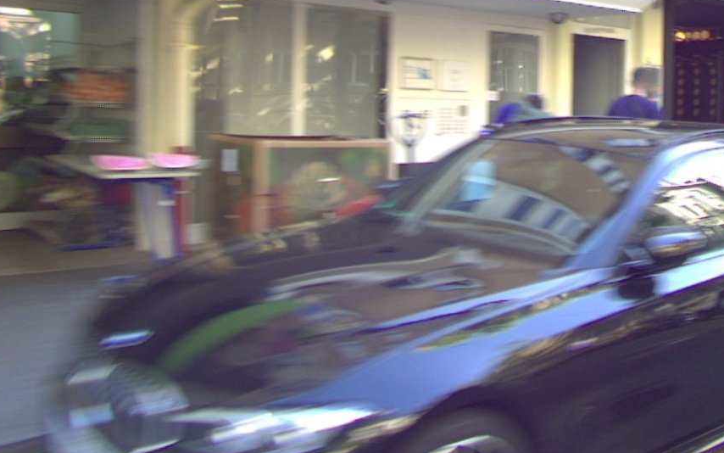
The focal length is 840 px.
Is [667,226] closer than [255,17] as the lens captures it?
Yes

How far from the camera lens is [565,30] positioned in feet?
31.0

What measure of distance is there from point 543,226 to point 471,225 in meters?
0.51

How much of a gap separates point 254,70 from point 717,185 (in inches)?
246

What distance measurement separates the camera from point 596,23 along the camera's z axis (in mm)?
9883

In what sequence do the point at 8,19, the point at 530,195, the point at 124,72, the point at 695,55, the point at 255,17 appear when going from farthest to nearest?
the point at 695,55 > the point at 8,19 > the point at 255,17 > the point at 124,72 > the point at 530,195

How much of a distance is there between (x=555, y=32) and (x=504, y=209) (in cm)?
544

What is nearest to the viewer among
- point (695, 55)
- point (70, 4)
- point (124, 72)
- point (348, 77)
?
point (124, 72)

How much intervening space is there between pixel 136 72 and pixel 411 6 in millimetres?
2735

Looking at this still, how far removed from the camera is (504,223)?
468 cm

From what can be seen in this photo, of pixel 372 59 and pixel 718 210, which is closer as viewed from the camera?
pixel 718 210

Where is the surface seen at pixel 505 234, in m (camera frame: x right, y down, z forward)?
(0.83, 0.04, 4.80)

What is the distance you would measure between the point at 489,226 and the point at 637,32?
685 centimetres

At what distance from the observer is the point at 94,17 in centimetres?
848

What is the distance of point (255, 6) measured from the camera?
9078 millimetres

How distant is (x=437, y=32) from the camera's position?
28.2ft

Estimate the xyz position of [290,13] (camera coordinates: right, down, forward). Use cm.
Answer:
(-78, -227, 932)

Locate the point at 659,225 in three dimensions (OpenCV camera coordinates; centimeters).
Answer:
(148, 0, 407)

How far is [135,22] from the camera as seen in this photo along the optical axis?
24.7 feet

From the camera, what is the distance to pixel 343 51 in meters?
9.72

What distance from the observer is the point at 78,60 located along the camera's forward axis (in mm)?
7214

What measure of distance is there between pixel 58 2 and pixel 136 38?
133 cm

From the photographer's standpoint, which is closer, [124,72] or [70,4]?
[124,72]
